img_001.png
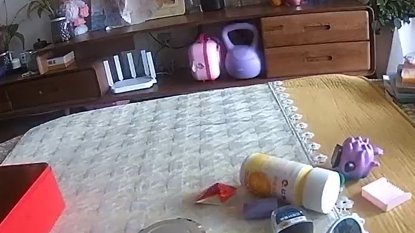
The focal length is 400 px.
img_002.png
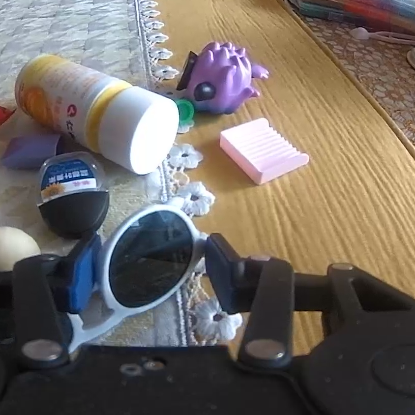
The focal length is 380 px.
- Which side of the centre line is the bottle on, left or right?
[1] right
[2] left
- 2
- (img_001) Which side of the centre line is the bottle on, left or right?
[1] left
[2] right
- 2
